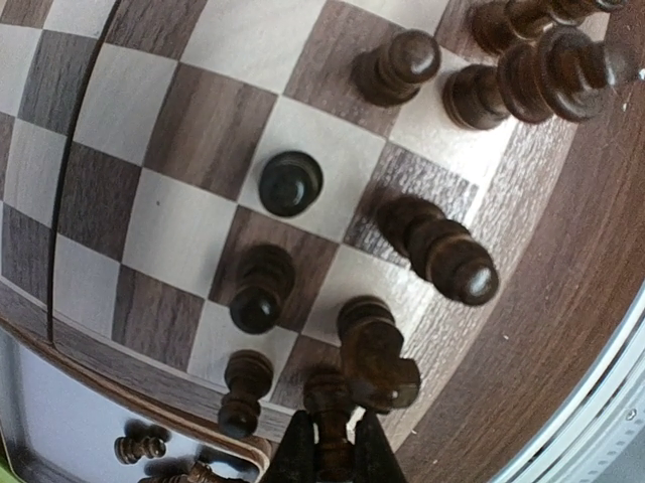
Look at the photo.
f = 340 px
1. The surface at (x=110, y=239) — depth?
About 88 millimeters.
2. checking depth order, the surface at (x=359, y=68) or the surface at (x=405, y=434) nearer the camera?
The surface at (x=359, y=68).
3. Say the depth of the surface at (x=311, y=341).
About 101 millimeters.
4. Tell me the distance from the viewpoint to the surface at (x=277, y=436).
About 114 millimeters.
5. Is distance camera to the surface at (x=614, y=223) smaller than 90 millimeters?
No.
